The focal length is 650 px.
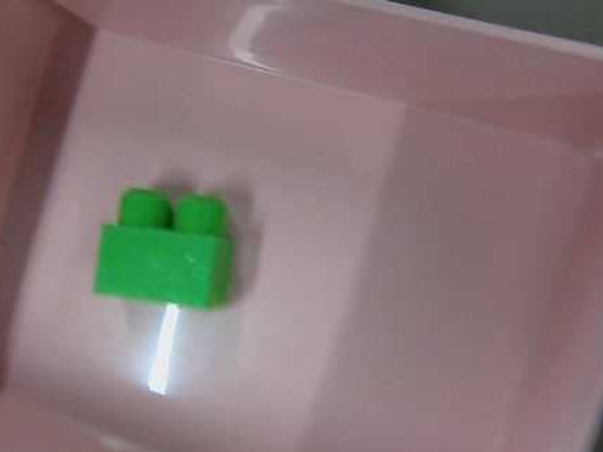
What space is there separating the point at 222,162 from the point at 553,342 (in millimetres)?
188

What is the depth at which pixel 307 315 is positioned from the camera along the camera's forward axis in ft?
1.12

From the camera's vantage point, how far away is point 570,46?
22.8cm

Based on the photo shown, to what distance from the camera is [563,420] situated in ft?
0.80

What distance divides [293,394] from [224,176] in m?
0.12

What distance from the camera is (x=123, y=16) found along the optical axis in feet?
1.10

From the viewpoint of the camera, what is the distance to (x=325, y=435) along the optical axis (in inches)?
13.20

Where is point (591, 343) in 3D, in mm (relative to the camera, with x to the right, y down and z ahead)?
(107, 44, 244)

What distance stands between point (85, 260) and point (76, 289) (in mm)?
18

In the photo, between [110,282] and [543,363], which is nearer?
[543,363]

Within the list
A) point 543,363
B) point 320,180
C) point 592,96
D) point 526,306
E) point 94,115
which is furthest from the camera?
point 94,115

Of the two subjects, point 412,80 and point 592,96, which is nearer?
point 592,96

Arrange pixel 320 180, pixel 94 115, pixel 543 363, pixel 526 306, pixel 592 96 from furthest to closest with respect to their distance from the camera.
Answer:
1. pixel 94 115
2. pixel 320 180
3. pixel 526 306
4. pixel 543 363
5. pixel 592 96

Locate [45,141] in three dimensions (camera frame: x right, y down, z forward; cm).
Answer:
(-14.9, -4.9, 37.4)

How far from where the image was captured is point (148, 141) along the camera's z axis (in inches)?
14.28

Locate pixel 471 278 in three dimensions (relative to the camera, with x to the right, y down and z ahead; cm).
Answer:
(8.4, 2.6, 32.6)

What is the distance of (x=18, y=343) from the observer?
37.0 cm

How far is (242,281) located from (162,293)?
0.05m

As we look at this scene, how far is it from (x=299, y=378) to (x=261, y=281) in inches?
2.19

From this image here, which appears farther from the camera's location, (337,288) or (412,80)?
(337,288)

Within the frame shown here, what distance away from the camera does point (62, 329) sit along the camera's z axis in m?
0.37

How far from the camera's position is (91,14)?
0.35 m

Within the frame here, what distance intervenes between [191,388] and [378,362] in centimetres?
10.4
